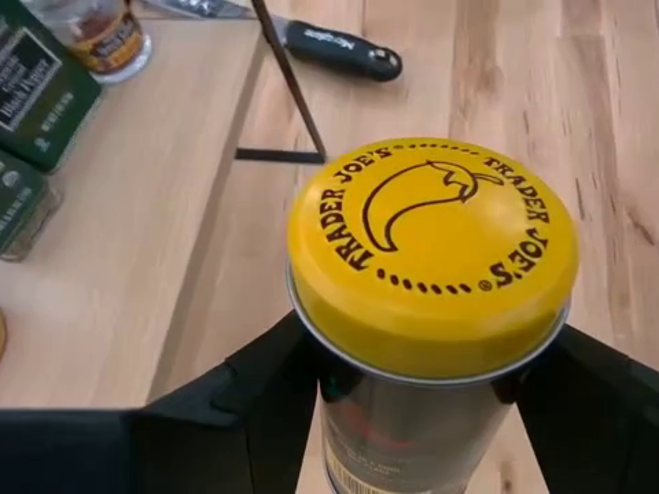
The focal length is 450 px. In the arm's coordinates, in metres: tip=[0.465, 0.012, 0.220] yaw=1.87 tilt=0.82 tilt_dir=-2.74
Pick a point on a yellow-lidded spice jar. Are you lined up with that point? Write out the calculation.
Yellow-lidded spice jar: at (433, 261)
Spot straight below the gripper: (415, 329)
Gap right in the image ~ 0.004 m
Gap up in the image ~ -0.004 m
Image right, in the arm's axes = (cos(yaw), sin(yaw)) = (cos(1.87), sin(1.87)) = (-0.295, 0.956)
Image up, in the arm's axes = (-sin(yaw), cos(yaw)) = (-0.956, -0.295)
Move = gap right * image right + gap up * image up = 0.004 * (-0.295, 0.956) + (-0.004) * (-0.956, -0.295) = (0.003, 0.005) m
Goal = tip + move = (0.465, 0.012) + (0.003, 0.005) = (0.468, 0.017) m
Distance to move = sqrt(0.003**2 + 0.005**2) = 0.006 m
Lined up (within 0.02 m)? 0.006 < 0.02, so yes
